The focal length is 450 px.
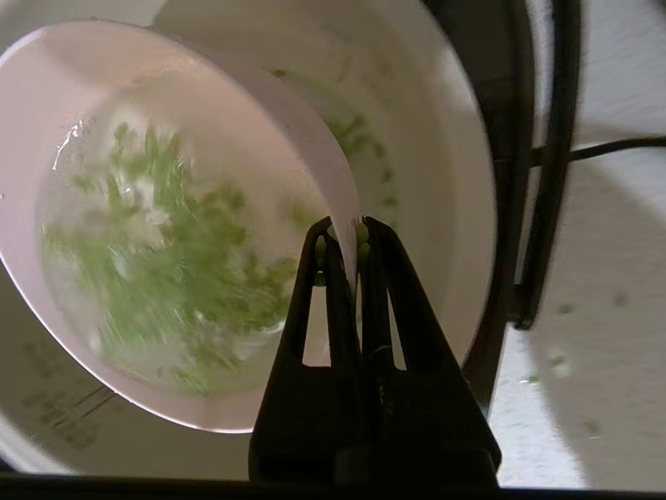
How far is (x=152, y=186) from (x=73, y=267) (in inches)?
1.88

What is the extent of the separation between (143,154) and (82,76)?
0.03 metres

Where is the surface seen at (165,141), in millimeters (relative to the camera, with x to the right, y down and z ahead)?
(-64, -42, 168)

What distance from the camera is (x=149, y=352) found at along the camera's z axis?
0.591ft

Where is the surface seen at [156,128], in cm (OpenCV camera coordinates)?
(-6.8, -4.6, 16.7)

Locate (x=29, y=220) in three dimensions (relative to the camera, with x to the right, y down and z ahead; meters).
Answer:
(-0.123, -0.012, 0.174)

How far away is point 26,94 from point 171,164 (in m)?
0.05

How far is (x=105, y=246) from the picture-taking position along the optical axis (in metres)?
0.18

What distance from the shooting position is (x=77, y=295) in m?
0.18

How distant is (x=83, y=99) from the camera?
163mm

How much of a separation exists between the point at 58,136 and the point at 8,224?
0.04 m

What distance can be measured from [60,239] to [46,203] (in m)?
0.01

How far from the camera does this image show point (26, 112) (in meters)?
0.16

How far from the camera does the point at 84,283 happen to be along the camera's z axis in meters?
0.18

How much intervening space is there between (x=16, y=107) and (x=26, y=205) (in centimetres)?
4.0

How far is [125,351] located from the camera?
0.588 feet

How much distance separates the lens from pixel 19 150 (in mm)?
163

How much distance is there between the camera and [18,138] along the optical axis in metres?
0.16
